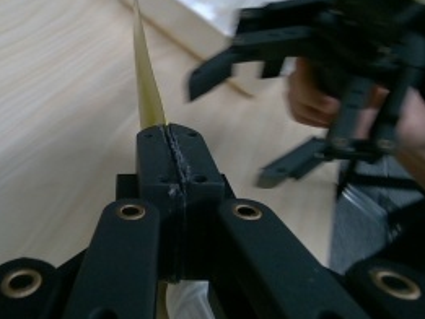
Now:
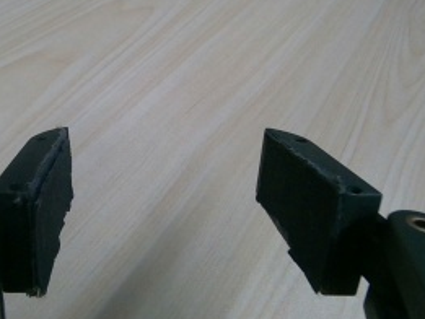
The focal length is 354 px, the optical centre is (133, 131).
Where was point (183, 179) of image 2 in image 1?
out of view
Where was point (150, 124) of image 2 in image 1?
out of view
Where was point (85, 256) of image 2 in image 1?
out of view
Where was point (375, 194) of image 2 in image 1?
on the gripper
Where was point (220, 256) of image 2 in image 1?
out of view
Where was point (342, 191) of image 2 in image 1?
on the gripper
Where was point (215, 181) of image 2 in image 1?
out of view
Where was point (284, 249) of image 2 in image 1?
out of view
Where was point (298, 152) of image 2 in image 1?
on the gripper
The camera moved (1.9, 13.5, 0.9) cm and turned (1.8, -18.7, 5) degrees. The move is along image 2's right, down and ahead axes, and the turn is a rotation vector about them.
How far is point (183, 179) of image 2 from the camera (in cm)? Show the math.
Same point in image 1: out of view, so can't triangulate
Depth by eye ≈ 17.0 cm
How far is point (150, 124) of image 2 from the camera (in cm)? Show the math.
Same point in image 1: out of view, so can't triangulate
Depth by eye ≈ 18.8 cm
